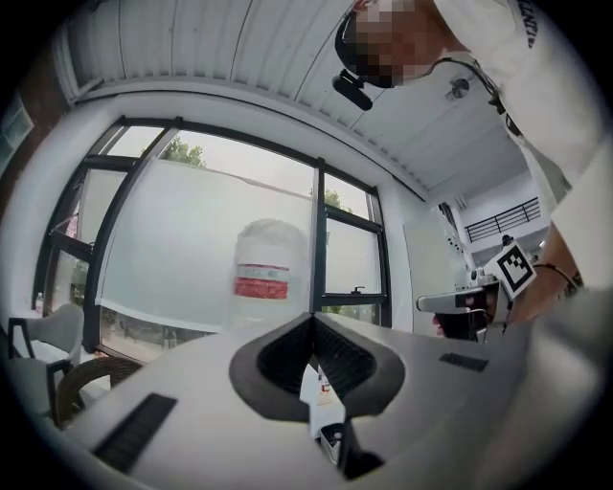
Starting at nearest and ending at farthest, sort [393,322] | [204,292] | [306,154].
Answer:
1. [204,292]
2. [393,322]
3. [306,154]

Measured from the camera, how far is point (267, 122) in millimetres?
1129

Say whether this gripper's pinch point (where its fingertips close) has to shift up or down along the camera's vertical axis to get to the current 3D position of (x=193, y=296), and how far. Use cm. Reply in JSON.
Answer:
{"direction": "down", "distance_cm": 28.8}

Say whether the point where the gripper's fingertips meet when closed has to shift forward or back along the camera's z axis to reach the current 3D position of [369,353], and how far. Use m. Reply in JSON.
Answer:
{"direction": "back", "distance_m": 0.051}

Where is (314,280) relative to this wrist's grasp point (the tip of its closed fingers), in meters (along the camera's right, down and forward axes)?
(0.039, 0.230, 0.979)

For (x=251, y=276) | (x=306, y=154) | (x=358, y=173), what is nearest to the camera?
(x=251, y=276)

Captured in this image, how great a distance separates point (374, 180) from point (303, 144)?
1.071 meters

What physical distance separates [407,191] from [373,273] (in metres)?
1.452

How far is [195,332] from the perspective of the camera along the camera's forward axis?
70.9 cm

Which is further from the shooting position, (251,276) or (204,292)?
(204,292)

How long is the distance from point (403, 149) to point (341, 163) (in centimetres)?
93.3

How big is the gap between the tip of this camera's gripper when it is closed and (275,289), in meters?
0.326

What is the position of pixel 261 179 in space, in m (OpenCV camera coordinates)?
(-0.429, -0.598, 1.234)

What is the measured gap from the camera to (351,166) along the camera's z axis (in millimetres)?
1614

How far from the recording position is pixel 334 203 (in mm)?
1544

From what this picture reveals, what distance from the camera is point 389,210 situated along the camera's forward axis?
1.651 meters

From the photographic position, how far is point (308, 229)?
4.231 feet

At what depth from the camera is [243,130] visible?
3.920 feet

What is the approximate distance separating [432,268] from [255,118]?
7.202 ft

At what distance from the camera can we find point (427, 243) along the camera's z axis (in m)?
1.173

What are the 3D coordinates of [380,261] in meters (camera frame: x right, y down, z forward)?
(0.825, 0.203, 1.546)

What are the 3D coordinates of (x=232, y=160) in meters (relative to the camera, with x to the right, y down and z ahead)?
(-0.716, -0.790, 1.156)

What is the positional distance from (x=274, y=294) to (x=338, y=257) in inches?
38.27

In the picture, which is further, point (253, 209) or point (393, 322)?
point (393, 322)

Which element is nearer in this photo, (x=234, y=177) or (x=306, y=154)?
(x=234, y=177)

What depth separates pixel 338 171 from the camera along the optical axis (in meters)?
1.687

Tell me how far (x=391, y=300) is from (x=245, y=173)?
6.346 ft
